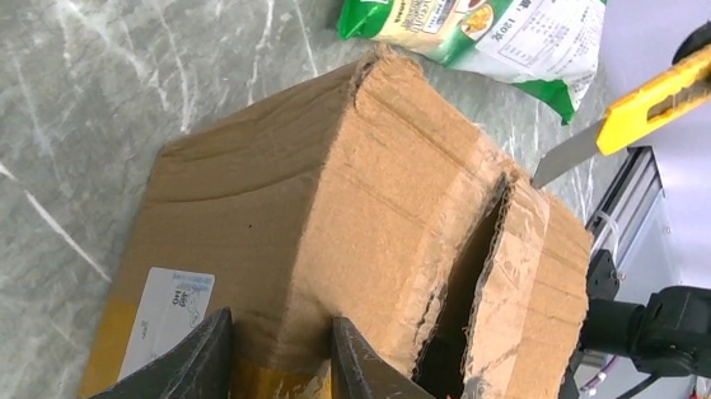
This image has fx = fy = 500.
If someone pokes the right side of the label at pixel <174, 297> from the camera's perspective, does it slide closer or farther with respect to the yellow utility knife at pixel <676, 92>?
farther
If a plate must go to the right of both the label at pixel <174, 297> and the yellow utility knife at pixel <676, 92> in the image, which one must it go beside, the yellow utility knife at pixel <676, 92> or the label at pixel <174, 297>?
the yellow utility knife
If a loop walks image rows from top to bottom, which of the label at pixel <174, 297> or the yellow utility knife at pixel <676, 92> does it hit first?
the yellow utility knife
